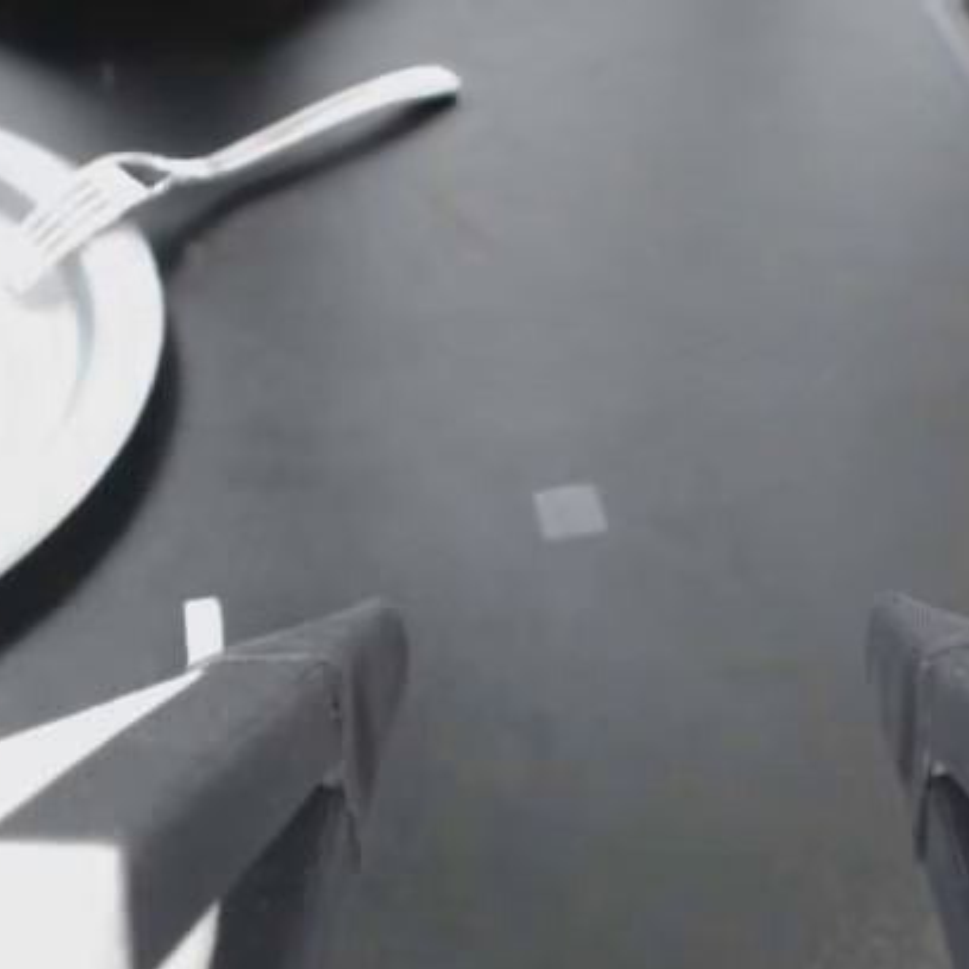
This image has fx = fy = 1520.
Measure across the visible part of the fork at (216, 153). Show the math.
Physical size ≈ 14.6 cm
Edge pixels: (16, 246), (395, 71)
Size in pixels = √((395 - 16)² + (246 - 71)²) = 417 px
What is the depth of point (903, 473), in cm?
44.7
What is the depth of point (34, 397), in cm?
44.2
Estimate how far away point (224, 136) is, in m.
0.517
